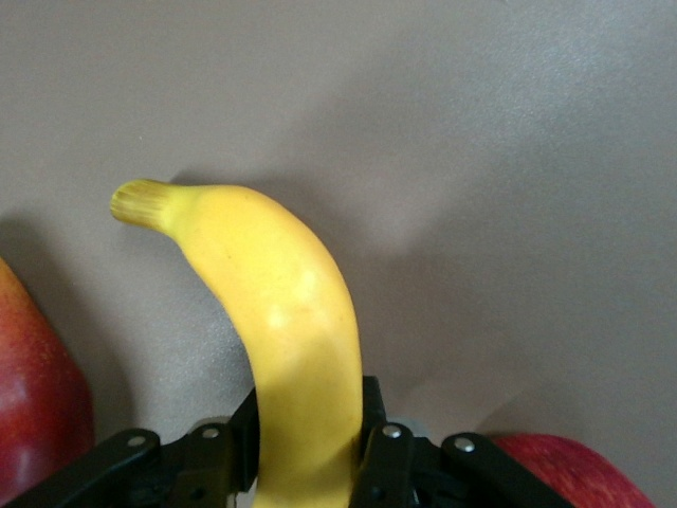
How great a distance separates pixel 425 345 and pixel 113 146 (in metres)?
0.155

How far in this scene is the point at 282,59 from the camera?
0.547 ft

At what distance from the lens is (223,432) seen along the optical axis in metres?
0.116

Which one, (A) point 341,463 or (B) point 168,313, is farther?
(B) point 168,313

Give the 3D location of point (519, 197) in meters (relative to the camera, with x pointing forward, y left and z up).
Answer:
(0.164, -0.072, 0.025)

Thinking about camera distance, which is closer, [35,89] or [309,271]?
[309,271]

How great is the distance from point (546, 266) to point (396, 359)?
0.235 feet

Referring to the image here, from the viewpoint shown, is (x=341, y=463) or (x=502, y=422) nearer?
(x=341, y=463)

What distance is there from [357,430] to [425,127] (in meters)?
0.116

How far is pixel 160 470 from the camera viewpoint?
106mm

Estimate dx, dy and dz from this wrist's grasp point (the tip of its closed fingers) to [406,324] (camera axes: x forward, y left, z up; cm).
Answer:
(0.5, -3.7, 3.5)

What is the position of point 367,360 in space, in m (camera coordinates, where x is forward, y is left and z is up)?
(0.171, -0.011, -0.042)

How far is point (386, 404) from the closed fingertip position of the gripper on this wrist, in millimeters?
30

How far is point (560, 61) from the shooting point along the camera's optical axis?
161mm

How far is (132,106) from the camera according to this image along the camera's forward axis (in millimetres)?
171

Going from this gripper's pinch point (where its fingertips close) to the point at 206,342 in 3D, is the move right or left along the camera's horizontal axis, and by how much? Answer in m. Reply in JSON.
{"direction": "left", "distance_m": 0.047}

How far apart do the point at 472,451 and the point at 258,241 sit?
0.274 feet

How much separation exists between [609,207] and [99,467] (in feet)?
0.629

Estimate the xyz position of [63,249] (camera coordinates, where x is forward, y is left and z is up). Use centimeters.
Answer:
(17.5, 12.0, 0.4)

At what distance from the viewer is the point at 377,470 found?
0.093 metres

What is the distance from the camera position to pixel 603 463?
13.6 centimetres

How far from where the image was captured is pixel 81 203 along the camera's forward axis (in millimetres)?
174

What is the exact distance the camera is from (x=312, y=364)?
0.394 feet

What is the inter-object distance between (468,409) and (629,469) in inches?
2.77
